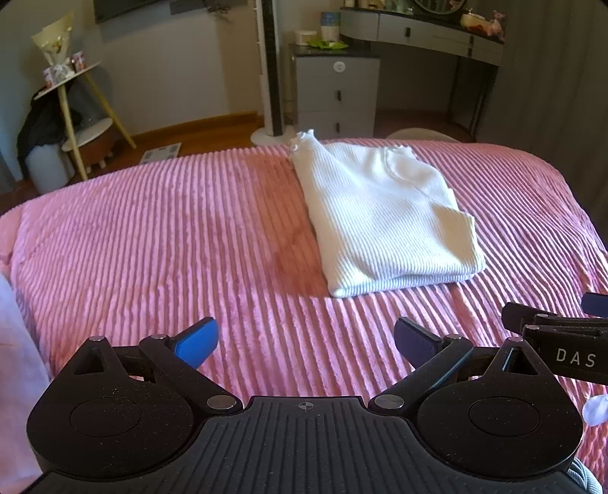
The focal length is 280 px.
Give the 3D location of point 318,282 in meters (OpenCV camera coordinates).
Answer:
(0.013, 0.035, 0.340)

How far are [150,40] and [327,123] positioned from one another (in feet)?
4.012

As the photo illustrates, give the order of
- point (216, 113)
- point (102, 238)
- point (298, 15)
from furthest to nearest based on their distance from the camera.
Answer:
point (216, 113) > point (298, 15) > point (102, 238)

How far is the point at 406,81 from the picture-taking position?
1518mm

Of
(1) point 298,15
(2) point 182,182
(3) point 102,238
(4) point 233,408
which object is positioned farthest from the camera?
(1) point 298,15

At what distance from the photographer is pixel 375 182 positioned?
0.419 metres

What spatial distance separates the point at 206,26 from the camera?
1.178 metres

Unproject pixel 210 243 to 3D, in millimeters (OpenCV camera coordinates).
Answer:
(-130, -13, 369)

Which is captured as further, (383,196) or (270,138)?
(270,138)

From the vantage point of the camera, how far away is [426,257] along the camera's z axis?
1.045 feet

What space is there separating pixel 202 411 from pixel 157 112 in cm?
201.9

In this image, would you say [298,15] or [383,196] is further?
[298,15]

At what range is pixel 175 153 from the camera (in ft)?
4.963

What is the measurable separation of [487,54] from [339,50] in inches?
32.42

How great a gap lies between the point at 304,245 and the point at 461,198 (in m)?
0.281

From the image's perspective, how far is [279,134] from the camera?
60.46 inches

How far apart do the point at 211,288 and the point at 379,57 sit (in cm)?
131.2

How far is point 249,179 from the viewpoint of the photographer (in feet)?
1.526

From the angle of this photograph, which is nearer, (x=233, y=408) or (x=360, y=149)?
(x=233, y=408)

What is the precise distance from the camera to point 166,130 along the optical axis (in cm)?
164.4

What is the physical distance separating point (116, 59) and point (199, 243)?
1.776 metres

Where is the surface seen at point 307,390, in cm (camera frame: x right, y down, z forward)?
(0.1, 13.4, 25.8)

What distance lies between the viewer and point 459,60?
136.1 centimetres
